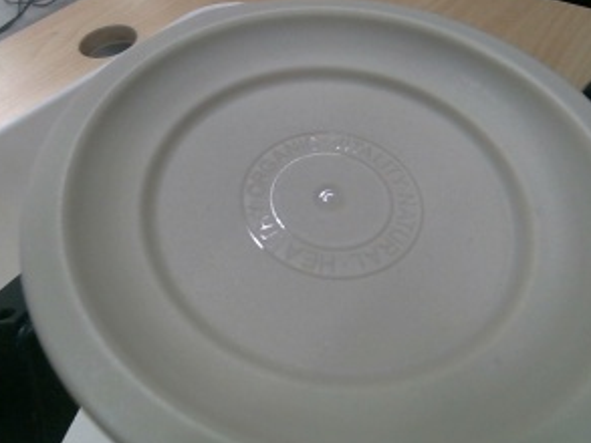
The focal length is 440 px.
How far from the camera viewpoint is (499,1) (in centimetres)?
36.8

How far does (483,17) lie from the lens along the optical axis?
1.162 ft

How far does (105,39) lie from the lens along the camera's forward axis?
0.366m

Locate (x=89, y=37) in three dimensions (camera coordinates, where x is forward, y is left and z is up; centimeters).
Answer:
(36.2, 17.6, 15.8)

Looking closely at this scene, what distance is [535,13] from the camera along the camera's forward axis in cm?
35.5

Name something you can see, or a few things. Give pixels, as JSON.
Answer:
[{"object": "lid", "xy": [345, 230]}]

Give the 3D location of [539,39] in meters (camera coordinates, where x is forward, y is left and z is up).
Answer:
(0.335, -0.181, 0.136)

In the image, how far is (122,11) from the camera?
0.381 metres

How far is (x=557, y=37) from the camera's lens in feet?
1.099

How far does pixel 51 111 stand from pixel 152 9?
26.5cm

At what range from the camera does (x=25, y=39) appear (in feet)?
1.184

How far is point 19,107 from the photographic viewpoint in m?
0.309
